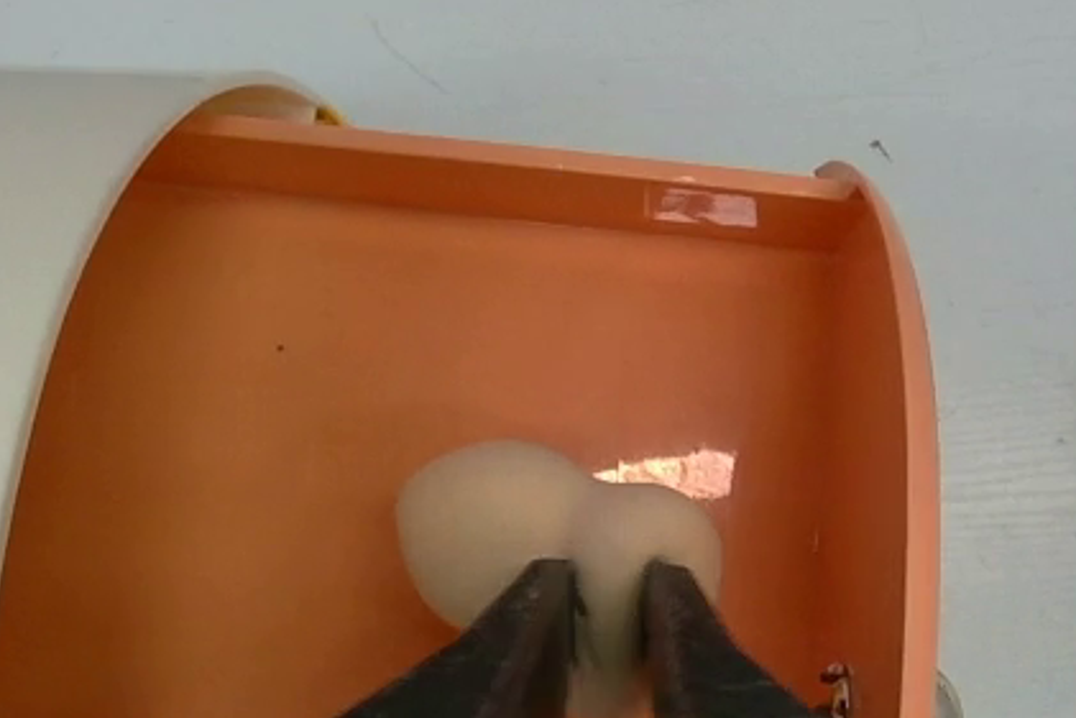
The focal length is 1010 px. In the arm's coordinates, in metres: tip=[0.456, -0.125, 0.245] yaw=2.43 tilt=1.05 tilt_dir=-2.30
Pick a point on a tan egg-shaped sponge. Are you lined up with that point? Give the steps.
Tan egg-shaped sponge: at (486, 507)
Going straight down, the gripper lands at: (609, 585)
Error right in the picture ≈ -0.020 m
Error up in the picture ≈ 0.014 m
Picture right, in the arm's axes = (cos(yaw), sin(yaw)) = (cos(2.43), sin(2.43)) = (-0.757, 0.653)
Picture up, in the arm's axes = (-sin(yaw), cos(yaw)) = (-0.653, -0.757)
Move = error right × picture right + error up × picture up = -0.020 × (-0.757, 0.653) + 0.014 × (-0.653, -0.757) = (0.006, -0.024) m
New position = tip + move = (0.456, -0.125) + (0.006, -0.024) = (0.462, -0.149) m
Distance to move = √(0.006² + (-0.024)²) = 0.025 m
Lined up (within 0.02 m)? 0.025 ≥ 0.02, so no
